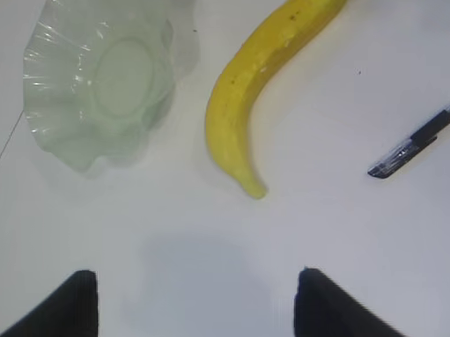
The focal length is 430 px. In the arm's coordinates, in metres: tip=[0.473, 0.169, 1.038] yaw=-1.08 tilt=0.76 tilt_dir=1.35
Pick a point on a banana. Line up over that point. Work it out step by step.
Banana: at (305, 15)
Where the gripper would land: (392, 257)
Gap right in the image: about -0.050 m
Gap up in the image: about 0.192 m
Image right, in the arm's axes = (cos(yaw), sin(yaw)) = (cos(-1.08), sin(-1.08)) = (0.471, -0.882)
Image up, in the arm's axes = (-sin(yaw), cos(yaw)) = (0.882, 0.471)
Move = gap right * image right + gap up * image up = -0.050 * (0.471, -0.882) + 0.192 * (0.882, 0.471) = (0.146, 0.135) m
Goal = tip + move = (0.473, 0.169) + (0.146, 0.135) = (0.619, 0.304) m
Length of the move = sqrt(0.146^2 + 0.135^2) = 0.199 m
Lined up to begin with (within 0.02 m)? 0.199 >= 0.02, so no
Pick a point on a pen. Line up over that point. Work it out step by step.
Pen: at (401, 156)
Where the gripper would land: (392, 257)
Gap right in the image: about 0.011 m
Gap up in the image: about 0.077 m
Image right, in the arm's axes = (cos(yaw), sin(yaw)) = (cos(-1.08), sin(-1.08)) = (0.471, -0.882)
Image up, in the arm's axes = (-sin(yaw), cos(yaw)) = (0.882, 0.471)
Move = gap right * image right + gap up * image up = 0.011 * (0.471, -0.882) + 0.077 * (0.882, 0.471) = (0.073, 0.027) m
Goal = tip + move = (0.473, 0.169) + (0.073, 0.027) = (0.546, 0.196) m
Length of the move = sqrt(0.073^2 + 0.027^2) = 0.078 m
Lined up to begin with (within 0.02 m)? 0.078 >= 0.02, so no
